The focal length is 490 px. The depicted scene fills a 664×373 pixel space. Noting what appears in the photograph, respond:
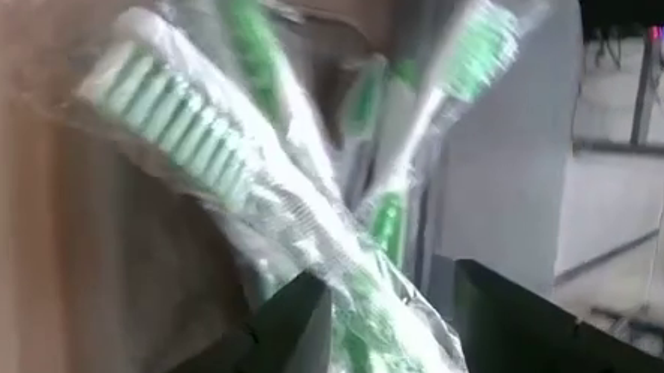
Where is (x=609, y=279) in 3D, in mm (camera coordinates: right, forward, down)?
(1944, 3282, 651)

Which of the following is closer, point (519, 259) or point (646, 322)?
point (519, 259)

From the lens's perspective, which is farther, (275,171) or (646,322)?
(646,322)

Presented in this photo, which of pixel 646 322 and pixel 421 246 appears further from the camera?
pixel 646 322

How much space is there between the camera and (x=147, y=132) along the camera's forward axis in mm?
104

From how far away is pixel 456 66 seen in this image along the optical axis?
0.140m

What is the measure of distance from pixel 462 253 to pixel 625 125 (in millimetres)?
2913

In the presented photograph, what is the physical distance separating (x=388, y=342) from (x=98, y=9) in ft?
0.393

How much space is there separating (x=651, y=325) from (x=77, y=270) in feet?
12.263

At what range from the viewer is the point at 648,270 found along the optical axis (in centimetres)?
390.5

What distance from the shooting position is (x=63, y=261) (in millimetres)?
136

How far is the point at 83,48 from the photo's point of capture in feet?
0.433

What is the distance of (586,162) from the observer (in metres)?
2.721

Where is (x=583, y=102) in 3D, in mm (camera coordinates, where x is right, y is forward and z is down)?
(1391, 2613, -463)

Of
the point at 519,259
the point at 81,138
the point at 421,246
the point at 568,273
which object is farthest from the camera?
the point at 568,273

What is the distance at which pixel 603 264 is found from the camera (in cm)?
315.4

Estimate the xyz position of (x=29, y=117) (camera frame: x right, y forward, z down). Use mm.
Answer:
(-77, 127, -17)

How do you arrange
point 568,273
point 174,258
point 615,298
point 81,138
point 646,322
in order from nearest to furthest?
point 81,138 < point 174,258 < point 568,273 < point 646,322 < point 615,298

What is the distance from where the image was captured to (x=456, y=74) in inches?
5.54

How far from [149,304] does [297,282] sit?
0.275 feet

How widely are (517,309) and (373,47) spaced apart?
150 mm

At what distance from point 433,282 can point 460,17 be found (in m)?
0.127

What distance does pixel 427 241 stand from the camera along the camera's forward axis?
0.222m
